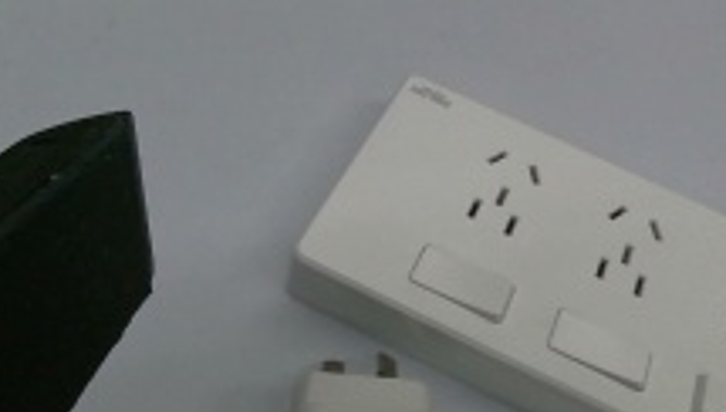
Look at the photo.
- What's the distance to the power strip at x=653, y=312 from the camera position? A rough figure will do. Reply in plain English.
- From the viewpoint of this photo, the power strip at x=653, y=312 is 22 centimetres away.
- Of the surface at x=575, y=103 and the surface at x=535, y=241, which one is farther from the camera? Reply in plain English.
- Of the surface at x=535, y=241 and the surface at x=575, y=103, the more remote from the camera is the surface at x=575, y=103.
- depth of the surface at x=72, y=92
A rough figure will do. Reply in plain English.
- From the viewpoint of this photo, the surface at x=72, y=92 is 27 centimetres away.
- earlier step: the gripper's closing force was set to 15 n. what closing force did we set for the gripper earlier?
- 15 n
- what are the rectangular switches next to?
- each switch is next to a group of socket holes on the power strip.
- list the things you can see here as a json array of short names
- ["white power strip", "white plug", "dark angular shape at the left edge", "pale grey surface"]
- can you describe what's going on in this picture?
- a white power strip with sockets and switches lies at an angle on a plain pale grey surface, running off the right side of the view. a white plug with metal prongs pokes in at the bottom, and a dark angular shape, probably part of the gripper, comes in from the left. the photo is a bit blurry and dim.
